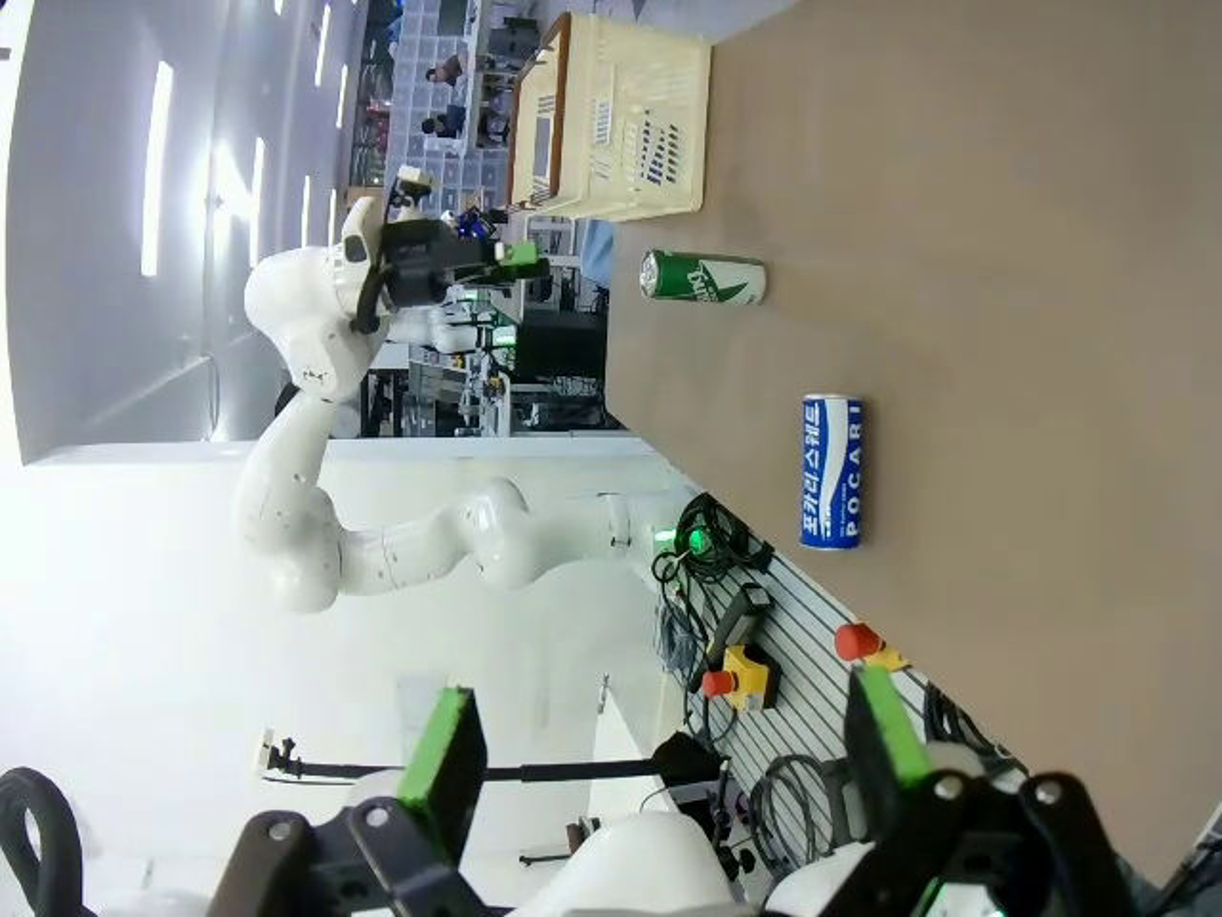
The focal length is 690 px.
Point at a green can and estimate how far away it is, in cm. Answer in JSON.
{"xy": [673, 276], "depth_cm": 71.0}
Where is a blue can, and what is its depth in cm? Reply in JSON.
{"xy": [833, 419], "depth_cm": 56.2}
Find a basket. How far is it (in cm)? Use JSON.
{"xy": [613, 94], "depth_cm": 78.5}
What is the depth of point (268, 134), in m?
4.615
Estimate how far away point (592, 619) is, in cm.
215.5
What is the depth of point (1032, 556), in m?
0.400
